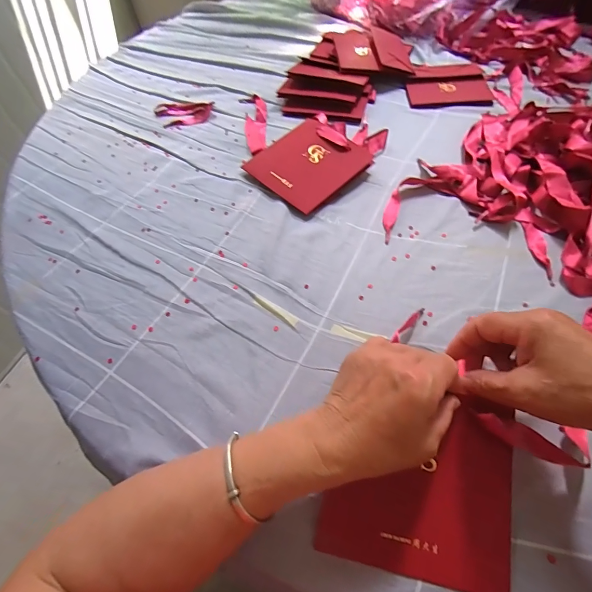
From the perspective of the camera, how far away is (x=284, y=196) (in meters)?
0.475

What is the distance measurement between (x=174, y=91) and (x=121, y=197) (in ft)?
1.089

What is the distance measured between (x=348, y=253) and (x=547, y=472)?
28.1 centimetres

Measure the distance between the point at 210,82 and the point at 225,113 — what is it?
0.452 ft

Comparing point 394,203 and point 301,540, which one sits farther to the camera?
point 394,203

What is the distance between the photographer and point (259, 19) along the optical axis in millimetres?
879

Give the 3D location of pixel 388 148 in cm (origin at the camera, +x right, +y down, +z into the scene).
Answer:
(14.6, -23.3, 53.9)

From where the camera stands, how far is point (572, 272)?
383 mm

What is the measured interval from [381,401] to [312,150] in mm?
399

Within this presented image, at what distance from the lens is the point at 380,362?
237 mm

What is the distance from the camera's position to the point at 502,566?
0.245 meters

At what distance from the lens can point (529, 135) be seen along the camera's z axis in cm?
49.1

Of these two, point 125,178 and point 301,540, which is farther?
point 125,178

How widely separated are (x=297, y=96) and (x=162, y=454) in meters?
0.625

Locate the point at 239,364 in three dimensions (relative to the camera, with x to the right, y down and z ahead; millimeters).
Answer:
(-57, 70, 345)

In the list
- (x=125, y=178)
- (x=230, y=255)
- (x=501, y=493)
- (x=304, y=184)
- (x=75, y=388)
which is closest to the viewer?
(x=501, y=493)

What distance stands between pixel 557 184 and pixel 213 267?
0.444 metres

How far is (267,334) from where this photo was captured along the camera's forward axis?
361mm

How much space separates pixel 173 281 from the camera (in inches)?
16.04

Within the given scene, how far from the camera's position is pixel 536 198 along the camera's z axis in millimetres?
444

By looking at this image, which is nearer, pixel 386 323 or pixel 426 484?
pixel 426 484

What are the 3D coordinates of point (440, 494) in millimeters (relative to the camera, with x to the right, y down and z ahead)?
(112, 153, 263)

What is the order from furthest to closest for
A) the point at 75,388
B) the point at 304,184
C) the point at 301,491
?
the point at 304,184, the point at 75,388, the point at 301,491
